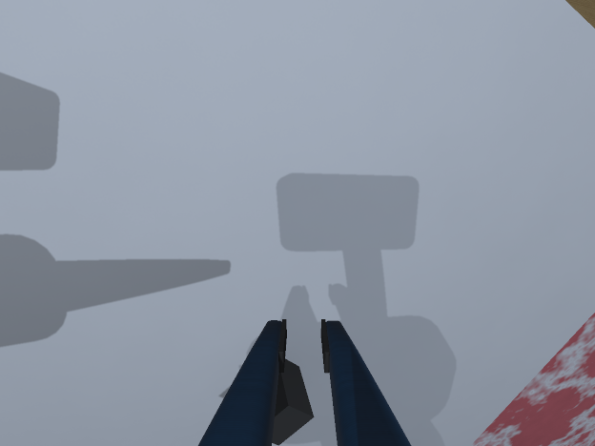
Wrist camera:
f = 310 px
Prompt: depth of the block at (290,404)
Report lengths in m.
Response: 0.176 meters.

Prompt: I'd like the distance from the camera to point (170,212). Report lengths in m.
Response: 0.145 meters.

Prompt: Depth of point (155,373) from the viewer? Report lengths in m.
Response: 0.187 meters.

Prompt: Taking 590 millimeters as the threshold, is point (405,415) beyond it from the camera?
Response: No.

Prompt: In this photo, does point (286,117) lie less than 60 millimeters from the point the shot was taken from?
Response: No.

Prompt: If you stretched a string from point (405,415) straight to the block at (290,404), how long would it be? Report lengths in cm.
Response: 16.5 centimeters.

